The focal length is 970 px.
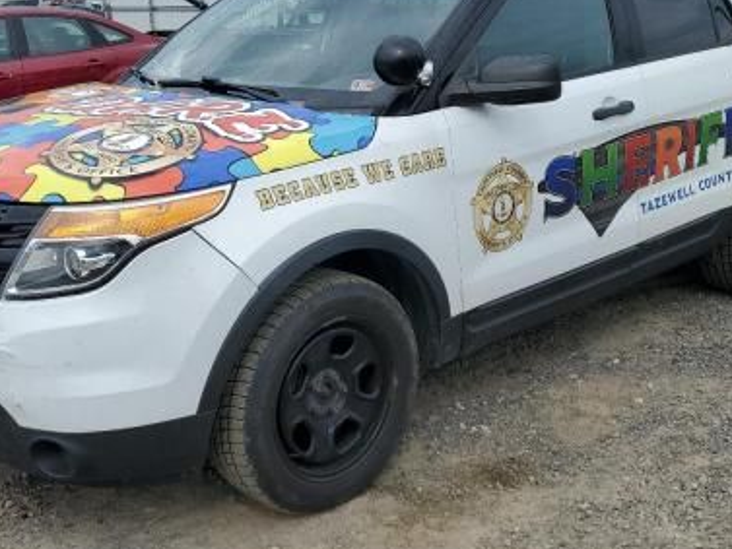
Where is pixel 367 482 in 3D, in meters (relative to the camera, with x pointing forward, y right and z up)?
(3.24, 0.00, -0.68)

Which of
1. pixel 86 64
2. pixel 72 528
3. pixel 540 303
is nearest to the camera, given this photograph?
pixel 72 528

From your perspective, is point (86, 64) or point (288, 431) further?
point (86, 64)

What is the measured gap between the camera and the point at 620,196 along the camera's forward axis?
3912mm

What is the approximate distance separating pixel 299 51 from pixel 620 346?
6.69 feet

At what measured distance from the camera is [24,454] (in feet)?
8.84

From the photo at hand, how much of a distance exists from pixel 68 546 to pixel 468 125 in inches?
72.9

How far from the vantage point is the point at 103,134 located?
2863 millimetres

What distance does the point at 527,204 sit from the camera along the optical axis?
11.5 ft

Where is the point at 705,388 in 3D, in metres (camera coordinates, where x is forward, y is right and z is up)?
(4.07, 1.39, -0.46)

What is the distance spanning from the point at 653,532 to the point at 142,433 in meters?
1.59

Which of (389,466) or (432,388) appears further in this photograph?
(432,388)

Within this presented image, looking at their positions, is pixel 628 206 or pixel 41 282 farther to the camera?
pixel 628 206

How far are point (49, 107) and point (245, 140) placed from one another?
904mm

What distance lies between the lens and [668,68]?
4076 millimetres

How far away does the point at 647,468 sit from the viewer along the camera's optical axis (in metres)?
3.46

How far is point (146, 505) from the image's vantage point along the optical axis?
3.25 m

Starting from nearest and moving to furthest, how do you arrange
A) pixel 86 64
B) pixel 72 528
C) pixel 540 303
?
pixel 72 528
pixel 540 303
pixel 86 64

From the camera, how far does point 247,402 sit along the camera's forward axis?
279 cm

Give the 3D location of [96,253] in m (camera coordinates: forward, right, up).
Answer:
(2.54, -0.71, 0.06)

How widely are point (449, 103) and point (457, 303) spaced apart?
2.23 feet

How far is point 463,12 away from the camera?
3.36 metres

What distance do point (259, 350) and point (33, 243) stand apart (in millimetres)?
690
